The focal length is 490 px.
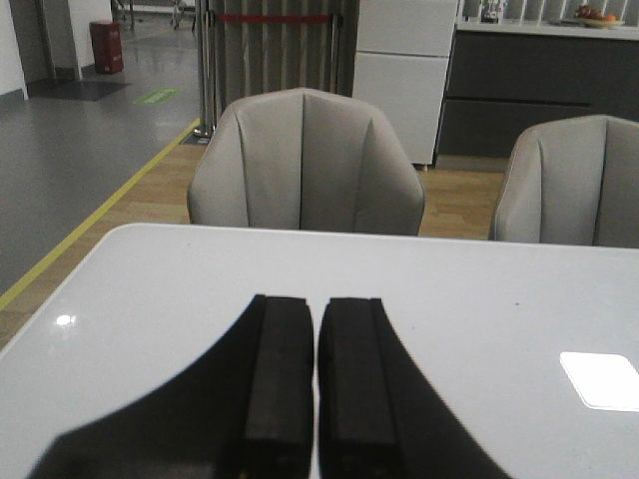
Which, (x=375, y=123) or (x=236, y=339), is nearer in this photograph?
(x=236, y=339)

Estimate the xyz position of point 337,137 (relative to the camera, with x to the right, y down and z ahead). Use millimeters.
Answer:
(39, -177, 1079)

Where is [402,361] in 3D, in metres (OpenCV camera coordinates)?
(0.015, 0.026, 0.089)

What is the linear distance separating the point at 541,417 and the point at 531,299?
0.722ft

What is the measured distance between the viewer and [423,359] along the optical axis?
56.7 cm

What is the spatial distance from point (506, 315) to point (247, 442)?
64.2 cm

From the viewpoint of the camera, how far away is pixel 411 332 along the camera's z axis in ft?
2.003

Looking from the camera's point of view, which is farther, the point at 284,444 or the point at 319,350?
the point at 319,350

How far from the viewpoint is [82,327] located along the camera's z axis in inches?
23.32

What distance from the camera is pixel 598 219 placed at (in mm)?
1013

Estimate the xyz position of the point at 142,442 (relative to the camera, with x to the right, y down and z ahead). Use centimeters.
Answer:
(-2.2, 2.8, 6.2)

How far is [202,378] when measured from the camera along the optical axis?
7.9 cm

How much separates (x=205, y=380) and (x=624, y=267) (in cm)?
86.0

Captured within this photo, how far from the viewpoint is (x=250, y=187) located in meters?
1.066

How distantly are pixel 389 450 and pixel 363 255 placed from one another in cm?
70.8

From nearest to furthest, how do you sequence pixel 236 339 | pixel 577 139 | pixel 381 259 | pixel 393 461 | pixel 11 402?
pixel 393 461 → pixel 236 339 → pixel 11 402 → pixel 381 259 → pixel 577 139

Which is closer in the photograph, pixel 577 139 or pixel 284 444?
pixel 284 444

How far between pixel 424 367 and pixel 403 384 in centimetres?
50.4

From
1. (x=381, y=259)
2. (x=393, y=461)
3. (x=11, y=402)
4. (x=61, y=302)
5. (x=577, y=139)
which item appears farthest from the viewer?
(x=577, y=139)

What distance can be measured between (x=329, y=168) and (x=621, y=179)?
59.2 centimetres

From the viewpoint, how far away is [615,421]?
19.54 inches

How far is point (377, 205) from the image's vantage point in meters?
1.057

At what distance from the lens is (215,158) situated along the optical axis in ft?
3.332
